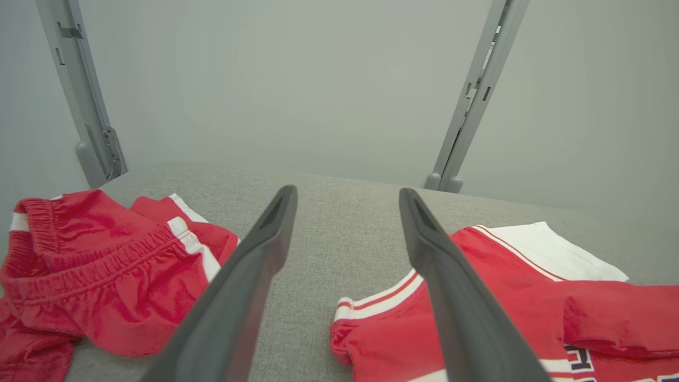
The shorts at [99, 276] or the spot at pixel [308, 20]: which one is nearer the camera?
Closer: the shorts at [99, 276]
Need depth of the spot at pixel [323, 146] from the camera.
About 0.752 metres.
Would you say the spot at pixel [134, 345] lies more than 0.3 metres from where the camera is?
no
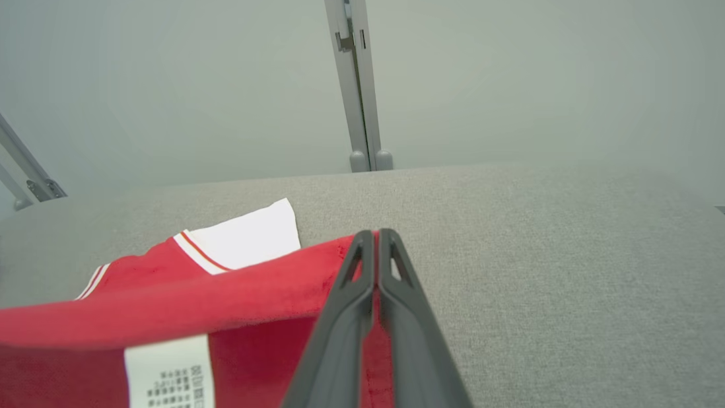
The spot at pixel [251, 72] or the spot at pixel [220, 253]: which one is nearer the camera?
Closer: the spot at pixel [220, 253]
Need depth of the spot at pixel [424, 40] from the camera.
About 0.644 metres.
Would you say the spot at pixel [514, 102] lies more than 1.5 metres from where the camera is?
no
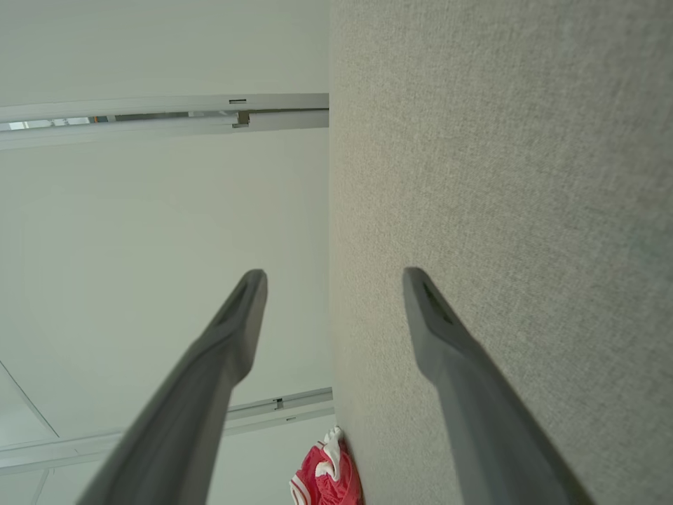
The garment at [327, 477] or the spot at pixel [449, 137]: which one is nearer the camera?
Closer: the spot at pixel [449, 137]
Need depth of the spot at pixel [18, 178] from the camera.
About 0.697 metres.
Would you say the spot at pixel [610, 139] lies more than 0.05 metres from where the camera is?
yes
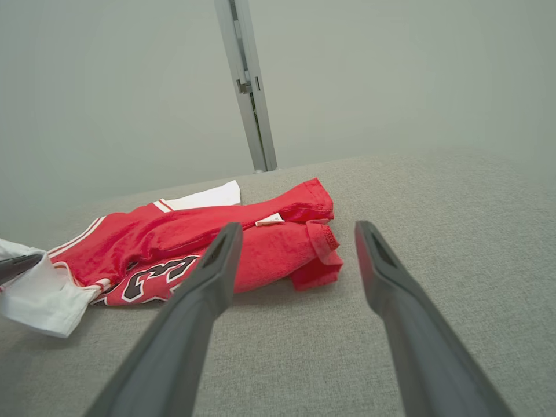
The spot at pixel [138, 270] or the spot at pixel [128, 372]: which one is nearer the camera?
Closer: the spot at pixel [128, 372]
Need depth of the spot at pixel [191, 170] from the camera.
About 0.898 metres.
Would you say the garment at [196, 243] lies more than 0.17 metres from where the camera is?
yes
